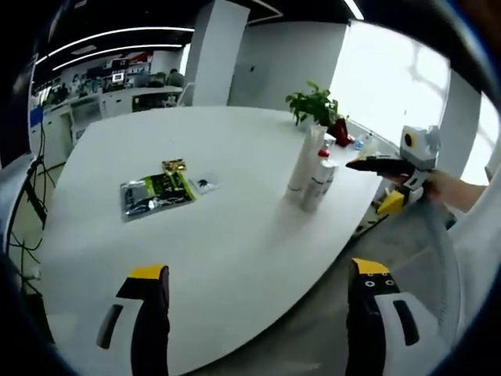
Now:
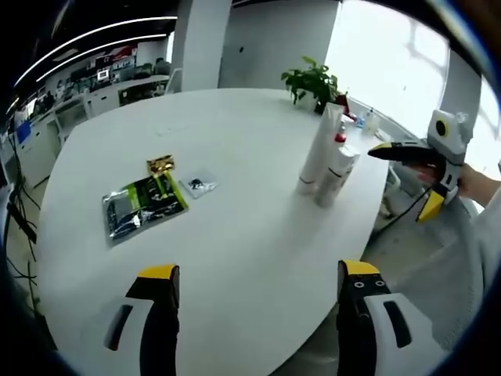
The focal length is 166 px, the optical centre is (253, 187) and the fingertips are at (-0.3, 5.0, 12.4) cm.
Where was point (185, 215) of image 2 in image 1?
[193, 204]
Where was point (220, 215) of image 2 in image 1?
[220, 208]
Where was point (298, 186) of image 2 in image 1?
[286, 192]
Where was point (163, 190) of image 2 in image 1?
[175, 185]
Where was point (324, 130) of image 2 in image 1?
[308, 146]
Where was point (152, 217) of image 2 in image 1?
[164, 203]
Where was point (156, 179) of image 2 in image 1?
[170, 176]
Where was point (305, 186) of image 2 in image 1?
[292, 193]
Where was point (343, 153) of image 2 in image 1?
[323, 165]
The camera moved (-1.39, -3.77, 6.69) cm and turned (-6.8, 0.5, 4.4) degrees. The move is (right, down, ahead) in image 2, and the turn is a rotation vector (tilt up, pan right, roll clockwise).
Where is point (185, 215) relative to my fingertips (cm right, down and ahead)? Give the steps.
In image 1: (193, 204)
Lens distortion: small
Corrected for the turn = (193, 204) rotated by (6.8, -0.5, -4.4) degrees = (192, 189)
Disparity in y = 189 - 215 = -26 px
Pixels from centre = 189 - 187 = 2 px
Depth = (focal length · move down - pixels from centre · move ahead) / disparity = (166 · (-3.77) - 2 · 6.69) / (-26) = (-625.82 - 13.38) / (-26) = -639.2 / (-26) = 24.6 cm
Right of the camera ≈ -10.8 cm
Down from the camera ≈ 4.3 cm
From the fingertips = (right, down, depth) - fingertips = (-10.8, 4.3, 24.6) - (-0.3, 5.0, 12.4) = (-10.5, -0.7, 12.2) cm
If I closed now, would that point be between the fingertips? no
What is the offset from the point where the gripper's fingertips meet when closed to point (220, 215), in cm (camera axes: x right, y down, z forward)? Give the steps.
In image 1: (220, 208)
Lens distortion: small
Corrected for the turn = (220, 208) rotated by (6.8, -0.5, -4.4) degrees = (220, 191)
Disparity in y = 191 - 215 = -24 px
Pixels from centre = 191 - 187 = 4 px
Depth = (focal length · move down - pixels from centre · move ahead) / disparity = (166 · (-3.77) - 4 · 6.69) / (-24) = (-625.82 - 26.76) / (-24) = -652.58 / (-24) = 27.2 cm
Right of the camera ≈ -5.6 cm
Down from the camera ≈ 4.7 cm
From the fingertips = (right, down, depth) - fingertips = (-5.6, 4.7, 27.2) - (-0.3, 5.0, 12.4) = (-5.3, -0.3, 14.8) cm
If I closed now, would that point be between the fingertips? no
